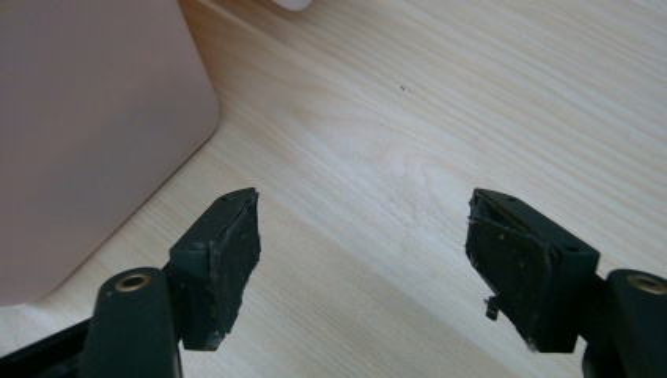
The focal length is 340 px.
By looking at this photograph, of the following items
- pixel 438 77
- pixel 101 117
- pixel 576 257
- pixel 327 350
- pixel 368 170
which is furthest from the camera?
pixel 438 77

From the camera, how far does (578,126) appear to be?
0.720 feet

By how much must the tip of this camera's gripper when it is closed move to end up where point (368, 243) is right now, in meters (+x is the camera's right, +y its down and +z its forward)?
(0.011, 0.023, 0.075)

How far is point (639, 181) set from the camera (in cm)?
20.8

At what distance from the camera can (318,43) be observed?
9.22 inches

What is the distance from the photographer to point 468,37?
0.796ft

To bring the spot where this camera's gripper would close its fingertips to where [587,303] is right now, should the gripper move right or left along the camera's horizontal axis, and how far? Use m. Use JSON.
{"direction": "right", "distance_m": 0.042}

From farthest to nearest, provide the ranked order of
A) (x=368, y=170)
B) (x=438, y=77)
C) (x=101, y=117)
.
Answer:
(x=438, y=77) > (x=368, y=170) > (x=101, y=117)

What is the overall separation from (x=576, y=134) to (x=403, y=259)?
5.61 inches

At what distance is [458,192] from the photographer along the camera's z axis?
0.20 metres

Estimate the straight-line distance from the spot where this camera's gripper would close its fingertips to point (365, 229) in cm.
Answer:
8.0

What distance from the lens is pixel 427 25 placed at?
0.802ft

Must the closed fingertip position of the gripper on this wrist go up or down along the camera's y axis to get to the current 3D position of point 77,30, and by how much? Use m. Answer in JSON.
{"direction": "up", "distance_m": 0.054}

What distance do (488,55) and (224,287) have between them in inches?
9.40

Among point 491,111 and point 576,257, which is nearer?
point 576,257

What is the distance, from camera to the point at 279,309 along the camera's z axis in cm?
17.3

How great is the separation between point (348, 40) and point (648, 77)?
0.21 m

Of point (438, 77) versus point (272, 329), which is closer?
point (272, 329)

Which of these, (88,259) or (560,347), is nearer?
(560,347)

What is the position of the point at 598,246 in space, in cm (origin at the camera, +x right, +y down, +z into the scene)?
(15.0, 3.3, 19.2)

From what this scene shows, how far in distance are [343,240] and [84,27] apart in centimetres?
14.0

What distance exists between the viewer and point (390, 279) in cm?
18.1

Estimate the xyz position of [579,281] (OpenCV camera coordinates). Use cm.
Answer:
(4.8, 1.8, 6.6)

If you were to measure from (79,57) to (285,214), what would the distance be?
4.47 inches

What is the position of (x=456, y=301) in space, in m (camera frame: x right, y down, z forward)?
(0.065, 0.059, 0.178)

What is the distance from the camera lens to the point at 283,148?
20.4 centimetres

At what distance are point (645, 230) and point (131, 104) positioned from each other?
10.85 inches
